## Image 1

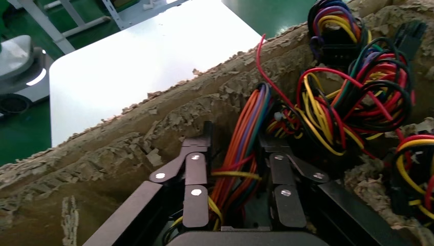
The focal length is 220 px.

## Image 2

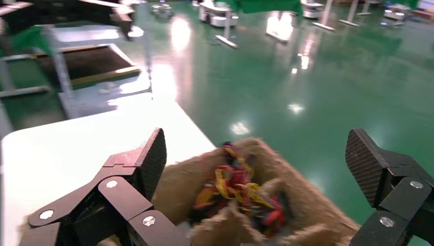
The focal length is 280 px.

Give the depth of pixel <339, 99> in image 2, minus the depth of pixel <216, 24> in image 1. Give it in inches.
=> 80 inches
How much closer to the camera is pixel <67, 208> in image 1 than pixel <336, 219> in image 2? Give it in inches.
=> 11 inches
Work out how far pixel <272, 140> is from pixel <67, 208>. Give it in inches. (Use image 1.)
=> About 5 inches
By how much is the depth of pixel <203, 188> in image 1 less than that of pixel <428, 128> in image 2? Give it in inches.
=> 90 inches
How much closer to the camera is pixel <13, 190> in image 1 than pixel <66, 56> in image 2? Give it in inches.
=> 72 inches
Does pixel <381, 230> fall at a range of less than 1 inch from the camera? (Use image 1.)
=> Nope
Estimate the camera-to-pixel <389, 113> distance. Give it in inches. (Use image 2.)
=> About 99 inches
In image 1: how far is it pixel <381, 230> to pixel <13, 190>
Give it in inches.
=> About 7 inches
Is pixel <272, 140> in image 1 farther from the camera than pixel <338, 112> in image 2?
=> Nope
